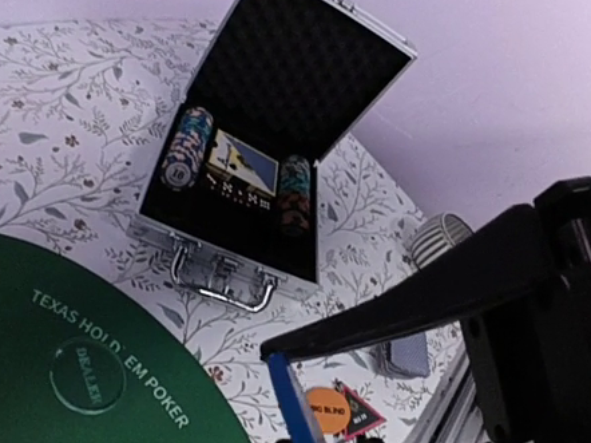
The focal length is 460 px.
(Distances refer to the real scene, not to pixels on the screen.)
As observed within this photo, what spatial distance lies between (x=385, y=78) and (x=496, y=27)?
0.311 metres

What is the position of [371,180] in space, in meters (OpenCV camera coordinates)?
(0.124, -0.068, 0.740)

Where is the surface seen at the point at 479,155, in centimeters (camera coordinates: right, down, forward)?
(32.0, -11.6, 74.7)

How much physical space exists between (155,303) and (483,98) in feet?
2.018

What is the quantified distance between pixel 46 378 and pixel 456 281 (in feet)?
1.031

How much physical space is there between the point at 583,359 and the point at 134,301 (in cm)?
36.1

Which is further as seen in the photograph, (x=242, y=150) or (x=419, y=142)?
(x=419, y=142)

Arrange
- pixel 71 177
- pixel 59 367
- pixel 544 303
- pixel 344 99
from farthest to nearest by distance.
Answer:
pixel 344 99, pixel 71 177, pixel 59 367, pixel 544 303

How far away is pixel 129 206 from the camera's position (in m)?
0.443

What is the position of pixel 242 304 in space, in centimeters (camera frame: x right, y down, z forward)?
(-5.1, 8.0, 43.3)

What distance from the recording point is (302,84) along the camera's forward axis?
535mm

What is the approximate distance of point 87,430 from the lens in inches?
11.39

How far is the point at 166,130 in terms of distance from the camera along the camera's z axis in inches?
19.53

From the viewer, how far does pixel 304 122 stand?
0.577 m

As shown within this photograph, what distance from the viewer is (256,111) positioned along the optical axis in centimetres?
56.9

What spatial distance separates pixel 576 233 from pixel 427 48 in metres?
0.726

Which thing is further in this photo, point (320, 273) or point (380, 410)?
point (320, 273)

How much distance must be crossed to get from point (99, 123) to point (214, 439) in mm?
361

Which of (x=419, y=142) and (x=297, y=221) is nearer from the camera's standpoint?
(x=297, y=221)

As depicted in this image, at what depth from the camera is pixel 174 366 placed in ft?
1.193

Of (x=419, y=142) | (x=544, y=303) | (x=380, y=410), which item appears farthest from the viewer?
(x=419, y=142)

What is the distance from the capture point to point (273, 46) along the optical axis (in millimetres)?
495

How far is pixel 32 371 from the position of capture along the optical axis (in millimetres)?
293
